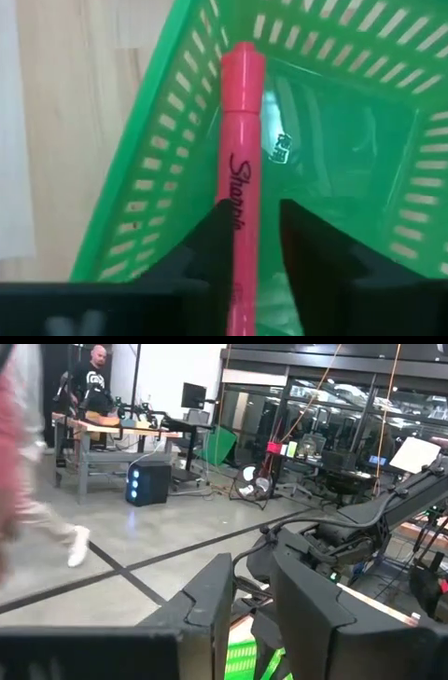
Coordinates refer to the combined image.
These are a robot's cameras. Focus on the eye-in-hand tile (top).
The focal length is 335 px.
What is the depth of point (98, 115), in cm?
14.8
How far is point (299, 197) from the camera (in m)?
0.143
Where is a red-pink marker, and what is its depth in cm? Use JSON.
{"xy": [239, 161], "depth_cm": 10.3}
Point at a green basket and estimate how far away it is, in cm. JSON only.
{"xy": [345, 142], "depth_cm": 14.5}
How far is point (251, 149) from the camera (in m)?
0.105
